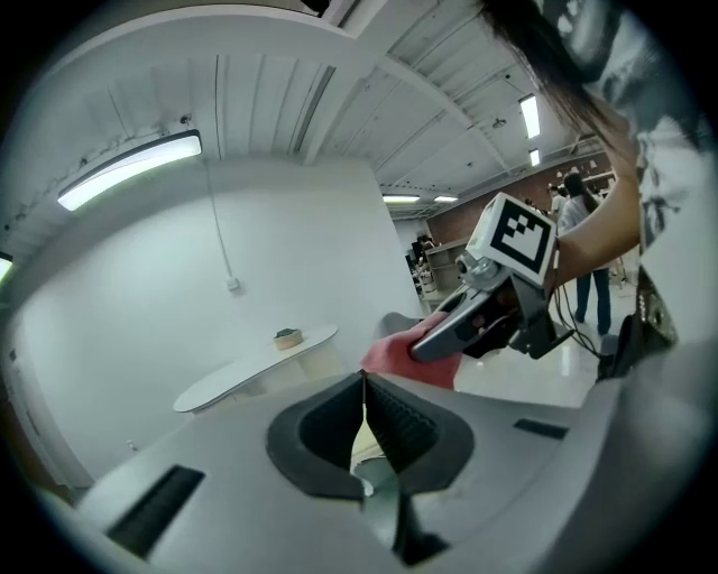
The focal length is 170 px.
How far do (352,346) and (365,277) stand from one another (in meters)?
0.77

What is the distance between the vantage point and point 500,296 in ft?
0.43

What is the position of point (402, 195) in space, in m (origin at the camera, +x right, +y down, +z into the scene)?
(0.840, -1.858, 3.072)

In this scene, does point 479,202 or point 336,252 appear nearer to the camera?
point 336,252

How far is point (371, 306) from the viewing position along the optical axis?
188.4 centimetres

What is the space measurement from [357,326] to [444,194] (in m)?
4.63

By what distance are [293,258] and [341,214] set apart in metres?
0.76

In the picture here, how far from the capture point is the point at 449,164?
2.80 meters

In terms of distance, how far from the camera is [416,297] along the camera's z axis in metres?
2.30

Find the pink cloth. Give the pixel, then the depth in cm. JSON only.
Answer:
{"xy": [402, 355], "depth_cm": 17.3}

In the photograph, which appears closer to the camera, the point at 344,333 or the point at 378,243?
the point at 344,333

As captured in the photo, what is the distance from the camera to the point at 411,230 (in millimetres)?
5222

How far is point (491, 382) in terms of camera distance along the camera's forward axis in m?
1.25

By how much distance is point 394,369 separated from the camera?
0.17 m

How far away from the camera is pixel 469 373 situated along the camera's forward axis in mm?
1502

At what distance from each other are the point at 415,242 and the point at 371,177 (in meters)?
3.44

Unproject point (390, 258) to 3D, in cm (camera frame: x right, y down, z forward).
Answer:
(39.4, -38.5, 211.4)

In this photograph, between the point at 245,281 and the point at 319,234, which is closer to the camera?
the point at 245,281
